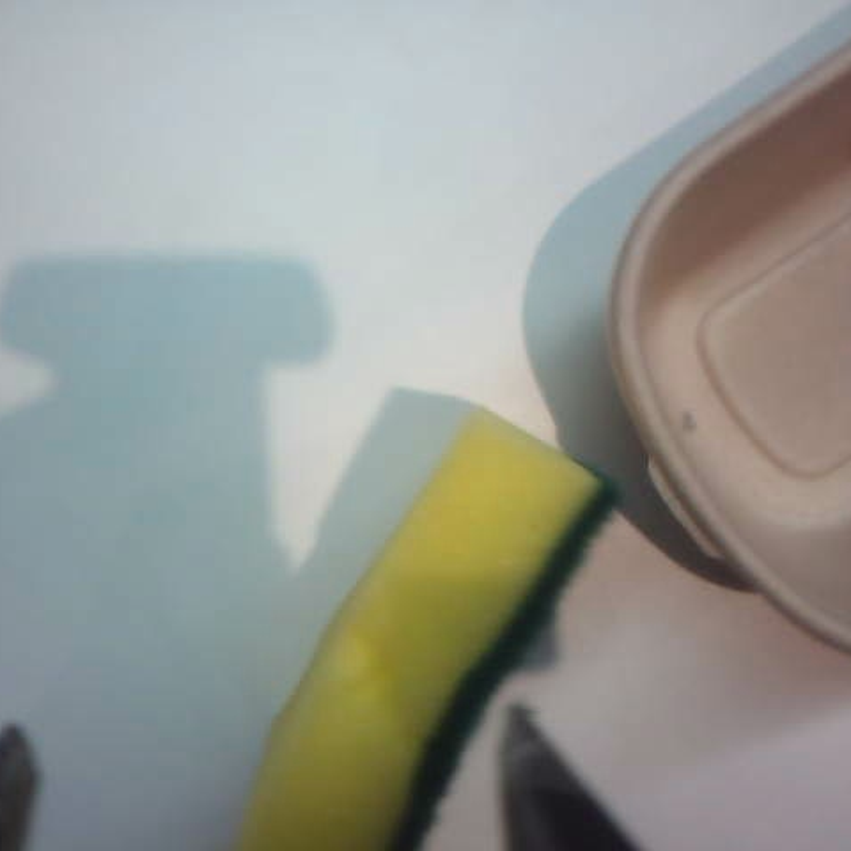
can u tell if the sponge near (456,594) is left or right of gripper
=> Right.
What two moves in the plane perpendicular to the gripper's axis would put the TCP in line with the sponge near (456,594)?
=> Right 3.2 cm / down 3.3 cm.
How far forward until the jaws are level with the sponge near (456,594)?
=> ~6.6 cm.
